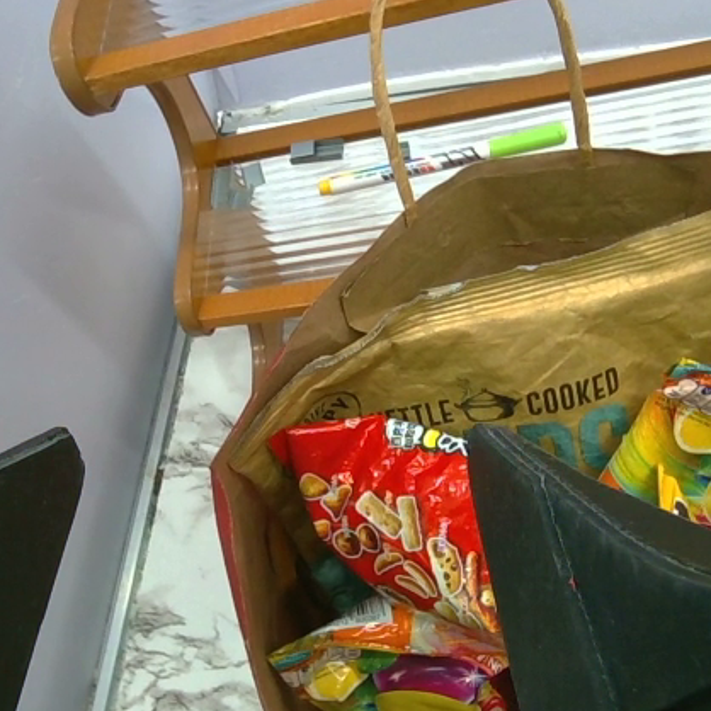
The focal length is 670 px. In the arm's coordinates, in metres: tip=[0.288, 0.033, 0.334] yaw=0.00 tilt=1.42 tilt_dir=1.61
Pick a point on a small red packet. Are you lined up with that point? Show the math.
Small red packet: pixel (385, 482)
Spot straight below the gripper: (370, 566)
Gap right in the image ≈ 0.010 m
Gap up in the image ≈ 0.027 m
Image right, in the arm's axes = (cos(yaw), sin(yaw)) = (cos(0.00), sin(0.00)) = (1.000, 0.000)
Image up, in the arm's axes = (-sin(yaw), cos(yaw)) = (0.000, 1.000)
Move = gap right · image right + gap up · image up = 0.010 · (1.000, 0.000) + 0.027 · (0.000, 1.000) = (0.010, 0.027) m
Target = tip + move = (0.288, 0.033) + (0.010, 0.027) = (0.298, 0.060) m
Length of the move = √(0.010² + 0.027²) = 0.029 m
Lined up (within 0.02 m)? 0.029 ≥ 0.02, so no
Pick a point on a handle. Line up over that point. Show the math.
Handle: pixel (398, 176)
Spot straight below the gripper: (370, 566)
Gap right in the image ≈ 0.031 m
Gap up in the image ≈ 0.121 m
Image right, in the arm's axes = (cos(yaw), sin(yaw)) = (cos(0.00), sin(0.00)) = (1.000, 0.000)
Image up, in the arm's axes = (-sin(yaw), cos(yaw)) = (0.000, 1.000)
Move = gap right · image right + gap up · image up = 0.031 · (1.000, 0.000) + 0.121 · (0.000, 1.000) = (0.031, 0.121) m
Target = tip + move = (0.288, 0.033) + (0.031, 0.121) = (0.319, 0.154) m
Length of the move = √(0.031² + 0.121²) = 0.125 m
Lined up before the move (within 0.02 m)? 0.125 ≥ 0.02, so no
